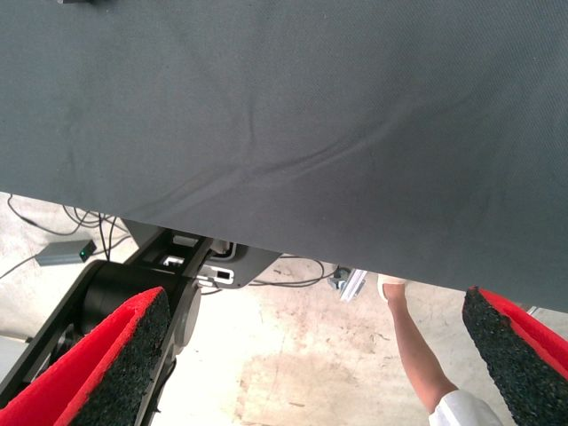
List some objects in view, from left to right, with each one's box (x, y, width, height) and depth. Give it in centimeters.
black object: [0, 229, 212, 197]; 54.7 cm
black object: [0, 0, 568, 311]; 20.6 cm
black object: [6, 193, 83, 43]; 142.0 cm
black object: [36, 240, 61, 26]; 145.4 cm
black object: [122, 219, 159, 70]; 103.8 cm

